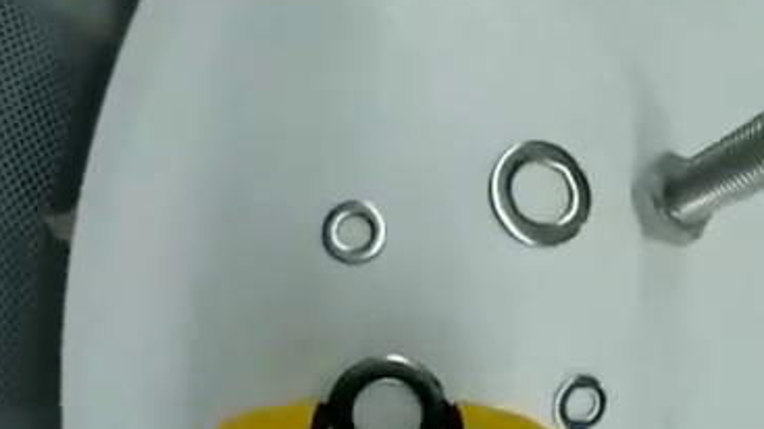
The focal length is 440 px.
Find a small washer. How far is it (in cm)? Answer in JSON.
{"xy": [357, 207], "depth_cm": 13.7}
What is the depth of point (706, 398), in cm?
11.7
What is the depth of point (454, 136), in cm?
14.2
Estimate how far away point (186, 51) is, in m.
0.15
